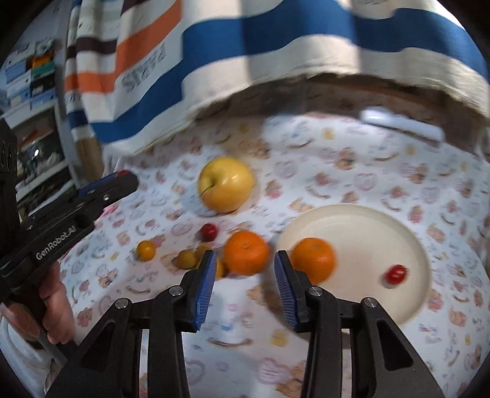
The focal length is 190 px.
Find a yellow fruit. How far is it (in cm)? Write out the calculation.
Pixel: (227, 181)
Edges: (209, 208), (240, 161)
Size in the image = √((240 - 209)² + (208 - 161)²) = 56 px
True size ≈ 8.8 cm
Distance from the camera = focal length · true size / size in the image = 190 · 8.8 / 56 = 29.9 cm
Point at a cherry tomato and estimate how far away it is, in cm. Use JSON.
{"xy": [395, 275], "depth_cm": 14.4}
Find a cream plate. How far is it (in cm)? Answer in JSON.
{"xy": [368, 241], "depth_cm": 21.0}
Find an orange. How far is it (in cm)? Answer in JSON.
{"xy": [312, 256], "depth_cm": 16.4}
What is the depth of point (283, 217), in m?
0.29
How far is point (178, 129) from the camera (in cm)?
28.2
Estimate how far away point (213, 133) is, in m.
0.31
